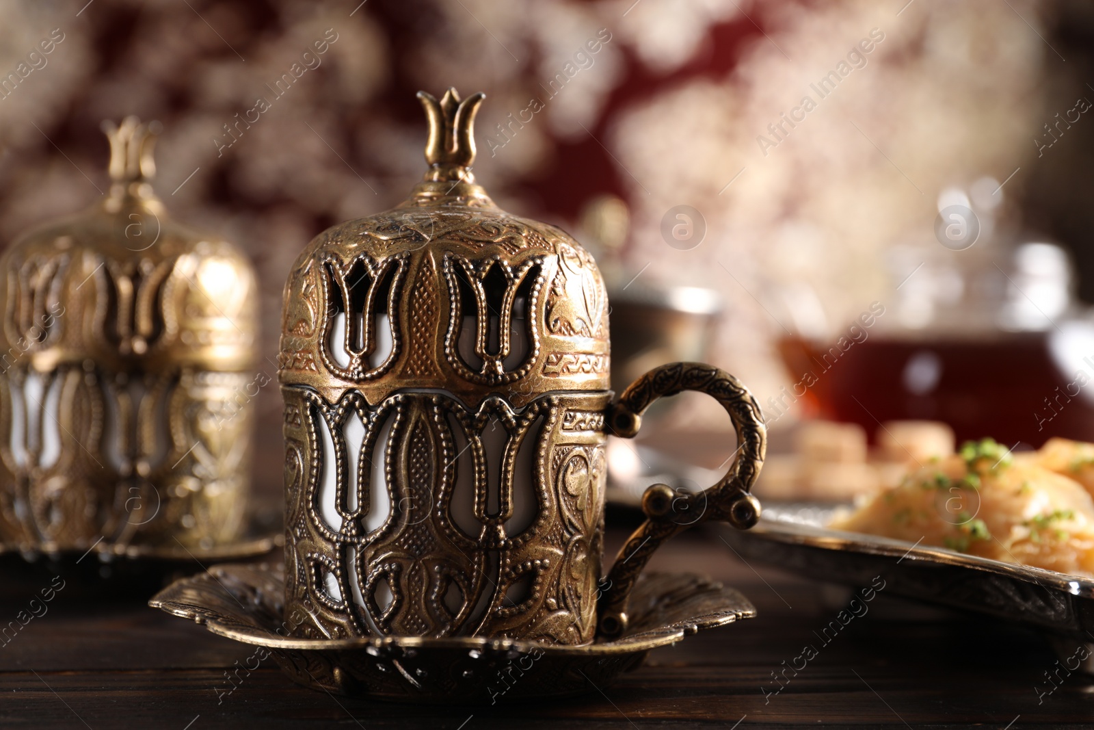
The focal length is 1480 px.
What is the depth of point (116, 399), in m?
0.371
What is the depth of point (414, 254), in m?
0.283
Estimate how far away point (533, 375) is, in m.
0.285
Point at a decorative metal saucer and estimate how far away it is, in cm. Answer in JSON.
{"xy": [446, 657], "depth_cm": 26.7}
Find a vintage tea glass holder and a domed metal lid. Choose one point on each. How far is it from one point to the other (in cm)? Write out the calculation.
Vintage tea glass holder: pixel (462, 456), depth ≈ 28.4 cm
Domed metal lid: pixel (446, 292), depth ≈ 28.2 cm
Gap in the image plane ≈ 3.2 cm
Depth gap = 28.4 - 28.2 = 0.2 cm
Straight-line distance = sqrt(gap in the image plane^2 + depth gap^2) = sqrt(3.2^2 + 0.2^2) = 3.2 cm
